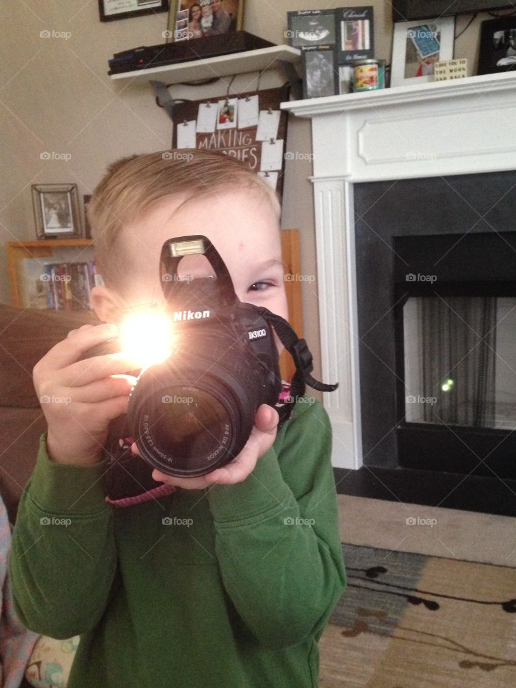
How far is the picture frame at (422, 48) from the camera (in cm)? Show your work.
Edge pixels: (422, 20), (422, 82)
Real size ≈ 18.4 cm
Apparent size = 82 - 20 = 62 px
Focal length ≈ 670 px
Depth = focal length × real size / apparent size = 670 × 18.4 / 62 = 198.8 cm
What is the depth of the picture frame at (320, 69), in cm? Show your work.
Edge pixels: (320, 46), (320, 97)
Real size ≈ 15.8 cm
Apparent size = 97 - 46 = 51 px
Depth = focal length × real size / apparent size = 670 × 15.8 / 51 = 207.6 cm
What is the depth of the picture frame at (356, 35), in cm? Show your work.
Edge pixels: (350, 7), (352, 64)
Real size ≈ 17.4 cm
Apparent size = √((352 - 350)² + (64 - 7)²) = 57 px
Depth = focal length × real size / apparent size = 670 × 17.4 / 57 = 204.5 cm
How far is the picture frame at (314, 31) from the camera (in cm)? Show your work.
Edge pixels: (286, 30), (336, 30)
Real size ≈ 15.8 cm
Apparent size = 336 - 286 = 50 px
Depth = focal length × real size / apparent size = 670 × 15.8 / 50 = 211.7 cm
